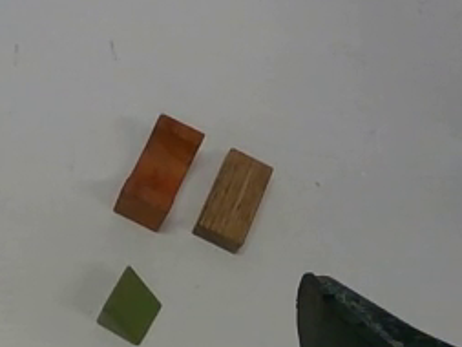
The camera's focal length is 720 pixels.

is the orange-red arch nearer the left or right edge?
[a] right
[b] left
[b]
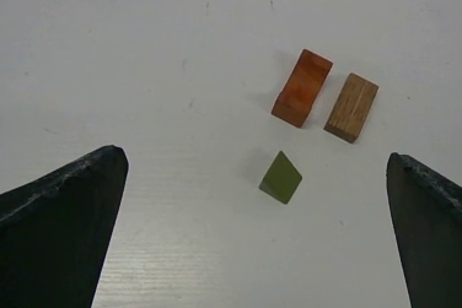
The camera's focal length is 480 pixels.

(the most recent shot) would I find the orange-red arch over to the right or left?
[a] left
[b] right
[b]
